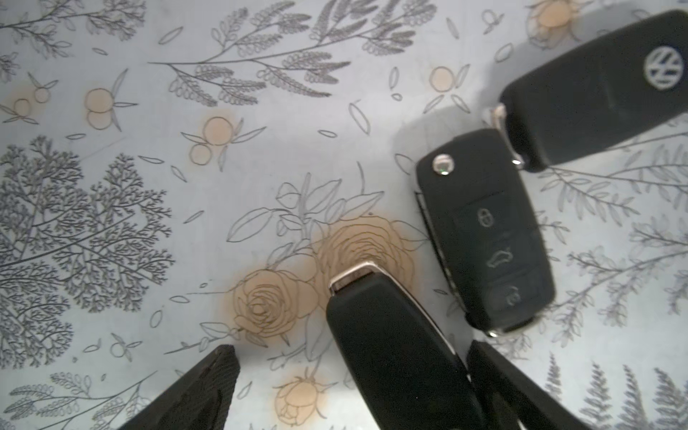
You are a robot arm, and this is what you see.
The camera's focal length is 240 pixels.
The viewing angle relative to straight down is 2 degrees.
